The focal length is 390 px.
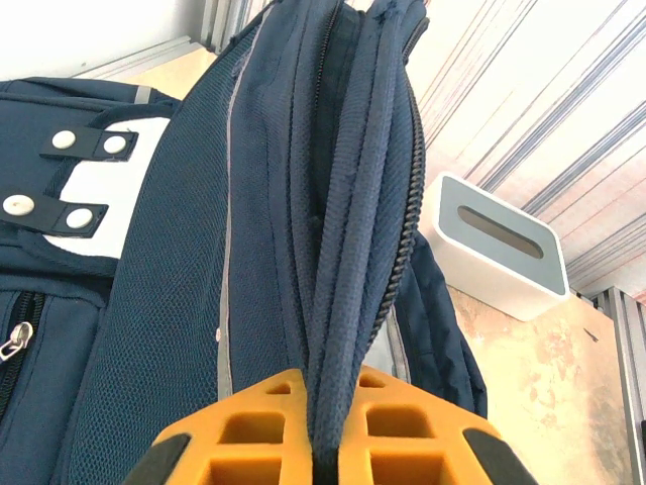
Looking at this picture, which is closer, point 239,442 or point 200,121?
point 239,442

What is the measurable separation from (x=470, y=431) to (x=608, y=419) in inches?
19.81

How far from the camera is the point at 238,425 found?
0.071 metres

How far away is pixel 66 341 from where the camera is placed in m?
0.213

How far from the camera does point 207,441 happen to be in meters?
0.062

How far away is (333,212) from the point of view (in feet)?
0.244

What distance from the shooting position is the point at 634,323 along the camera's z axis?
560 millimetres

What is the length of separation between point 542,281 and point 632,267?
9.64 inches

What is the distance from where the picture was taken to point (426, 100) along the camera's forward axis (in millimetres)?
542

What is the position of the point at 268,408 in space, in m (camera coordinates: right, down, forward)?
(-0.009, 0.031, 0.071)

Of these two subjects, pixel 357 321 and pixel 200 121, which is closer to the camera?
pixel 357 321

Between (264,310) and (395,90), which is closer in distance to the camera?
(395,90)

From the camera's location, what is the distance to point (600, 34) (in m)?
0.423

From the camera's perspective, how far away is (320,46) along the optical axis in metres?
0.095

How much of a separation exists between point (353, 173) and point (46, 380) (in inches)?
8.28

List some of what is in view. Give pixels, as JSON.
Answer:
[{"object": "student bag", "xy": [263, 253]}]

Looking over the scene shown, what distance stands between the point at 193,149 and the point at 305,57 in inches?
3.96

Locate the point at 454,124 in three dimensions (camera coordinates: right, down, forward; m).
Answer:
(0.189, -0.160, 0.546)
